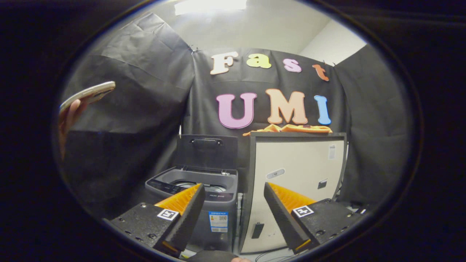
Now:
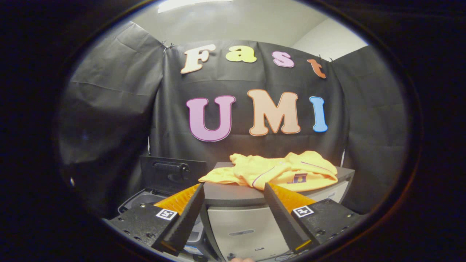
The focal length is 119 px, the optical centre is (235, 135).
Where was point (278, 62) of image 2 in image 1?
[288, 67]
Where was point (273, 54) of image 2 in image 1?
[284, 61]
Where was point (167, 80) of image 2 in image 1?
[197, 80]
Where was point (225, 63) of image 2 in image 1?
[246, 68]
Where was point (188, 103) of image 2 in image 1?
[217, 98]
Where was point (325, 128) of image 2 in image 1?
[329, 121]
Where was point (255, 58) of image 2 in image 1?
[269, 64]
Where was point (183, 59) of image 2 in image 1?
[211, 63]
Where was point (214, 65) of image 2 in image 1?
[238, 69]
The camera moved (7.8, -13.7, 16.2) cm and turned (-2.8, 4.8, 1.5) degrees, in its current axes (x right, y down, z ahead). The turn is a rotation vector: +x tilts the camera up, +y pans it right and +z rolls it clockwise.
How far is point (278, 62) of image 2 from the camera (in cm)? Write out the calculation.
Match in image 1: (288, 67)
Lens distortion: too large to triangulate
Depth by eye ≈ 65.9 cm
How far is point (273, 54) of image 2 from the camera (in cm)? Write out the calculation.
Match in image 1: (284, 61)
Lens distortion: too large to triangulate
Depth by eye ≈ 66.4 cm
